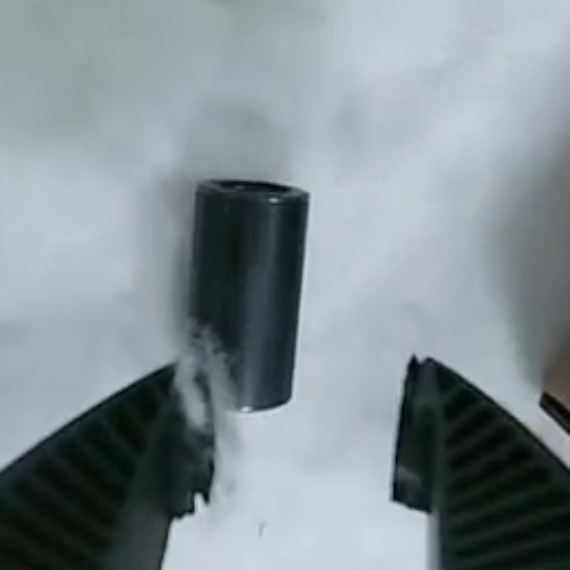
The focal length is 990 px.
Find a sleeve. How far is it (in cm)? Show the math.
Location: (248, 290)
Opposite edges: (188, 290), (298, 300)
Size in pixels = √((298 - 188)² + (300 - 290)²) = 110 px
True size ≈ 1.7 cm
Distance from the camera = focal length · true size / size in pixels = 990 · 1.7 / 110 = 15.3 cm
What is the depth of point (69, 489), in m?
0.104
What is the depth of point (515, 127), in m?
0.169
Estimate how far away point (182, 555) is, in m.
0.177
